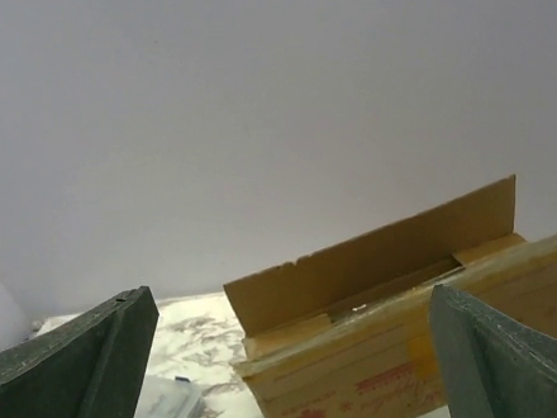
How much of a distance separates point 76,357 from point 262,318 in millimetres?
580

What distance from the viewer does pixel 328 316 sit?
0.688 m

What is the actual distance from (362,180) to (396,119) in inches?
4.79

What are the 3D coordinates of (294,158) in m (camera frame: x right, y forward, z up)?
(0.028, 0.848, 0.084)

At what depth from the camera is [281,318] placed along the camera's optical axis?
67.8 centimetres

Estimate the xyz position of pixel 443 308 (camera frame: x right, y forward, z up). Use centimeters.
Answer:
(4.5, 13.1, -2.7)

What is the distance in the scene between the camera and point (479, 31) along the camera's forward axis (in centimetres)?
69.2

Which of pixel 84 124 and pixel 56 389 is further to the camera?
pixel 84 124

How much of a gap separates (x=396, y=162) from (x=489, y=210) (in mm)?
195

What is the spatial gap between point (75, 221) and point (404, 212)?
25.00 inches

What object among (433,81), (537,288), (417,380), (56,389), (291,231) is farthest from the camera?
(291,231)

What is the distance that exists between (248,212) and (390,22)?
406 millimetres

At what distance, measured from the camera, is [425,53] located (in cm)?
72.0

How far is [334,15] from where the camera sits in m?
0.714

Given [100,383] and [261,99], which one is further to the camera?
[261,99]

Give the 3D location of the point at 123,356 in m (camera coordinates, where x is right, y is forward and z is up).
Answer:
(-0.039, 0.125, -0.037)

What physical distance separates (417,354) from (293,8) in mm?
502

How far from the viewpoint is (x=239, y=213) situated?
36.40 inches

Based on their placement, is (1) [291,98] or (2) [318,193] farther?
(2) [318,193]

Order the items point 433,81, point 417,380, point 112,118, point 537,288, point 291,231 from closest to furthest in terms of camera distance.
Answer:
1. point 537,288
2. point 417,380
3. point 433,81
4. point 112,118
5. point 291,231

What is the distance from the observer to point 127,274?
1056mm

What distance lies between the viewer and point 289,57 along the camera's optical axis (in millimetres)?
757

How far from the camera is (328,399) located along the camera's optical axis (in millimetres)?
593
